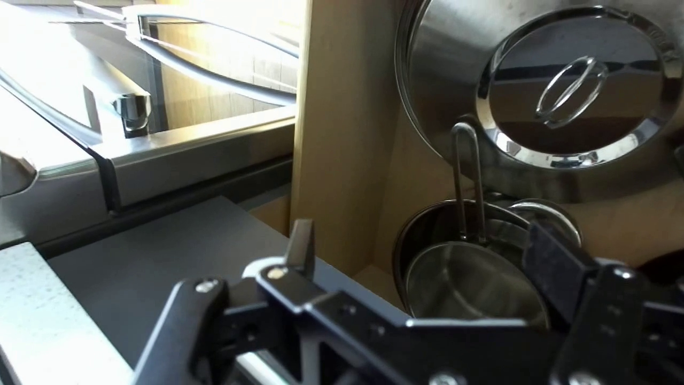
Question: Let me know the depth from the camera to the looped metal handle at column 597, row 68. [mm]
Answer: Depth: 336 mm.

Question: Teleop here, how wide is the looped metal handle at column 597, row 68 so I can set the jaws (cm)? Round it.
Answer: I'd estimate 4 cm.

